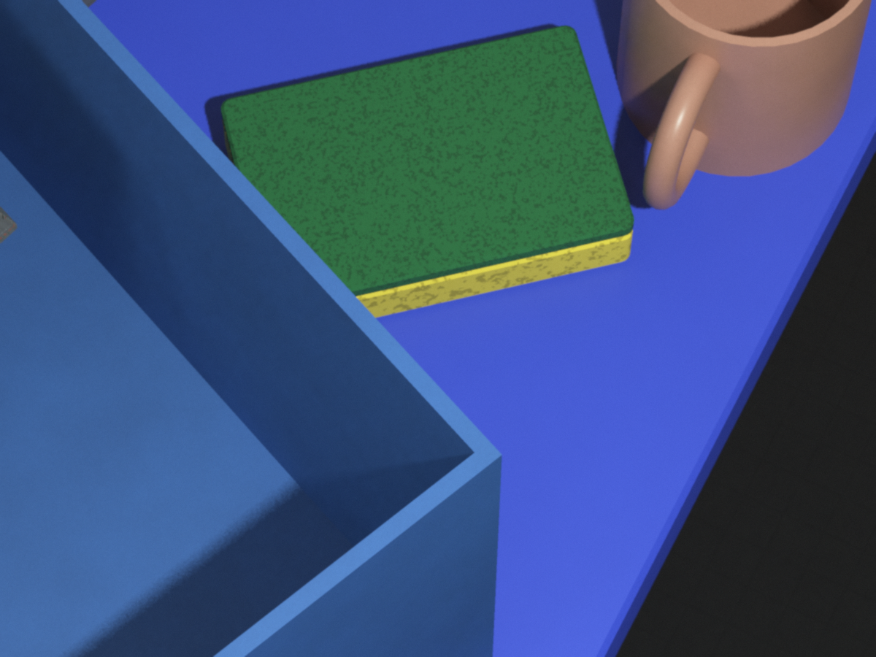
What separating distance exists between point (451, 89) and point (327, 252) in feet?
0.224

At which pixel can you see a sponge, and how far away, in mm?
[442,170], 997 mm

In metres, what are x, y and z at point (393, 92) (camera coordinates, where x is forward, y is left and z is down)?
(1.009, 0.014, -0.073)

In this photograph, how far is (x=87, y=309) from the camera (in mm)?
1001

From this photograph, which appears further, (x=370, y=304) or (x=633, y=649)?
(x=633, y=649)

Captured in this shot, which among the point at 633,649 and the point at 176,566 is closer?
the point at 176,566

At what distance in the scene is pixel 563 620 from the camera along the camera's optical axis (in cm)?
96.1

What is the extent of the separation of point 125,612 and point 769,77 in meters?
0.249

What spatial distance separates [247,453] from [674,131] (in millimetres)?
161

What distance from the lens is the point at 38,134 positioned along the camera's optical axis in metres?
0.968

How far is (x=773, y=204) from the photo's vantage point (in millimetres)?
1020

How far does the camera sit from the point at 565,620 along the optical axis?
961 mm

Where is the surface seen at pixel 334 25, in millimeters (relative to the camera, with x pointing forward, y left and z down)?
(1048, 33, -98)

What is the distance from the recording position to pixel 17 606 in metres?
0.960

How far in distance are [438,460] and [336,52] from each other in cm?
24.7

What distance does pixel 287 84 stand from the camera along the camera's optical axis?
103.9cm

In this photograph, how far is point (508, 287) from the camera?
1008 millimetres

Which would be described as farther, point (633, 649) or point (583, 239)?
point (633, 649)
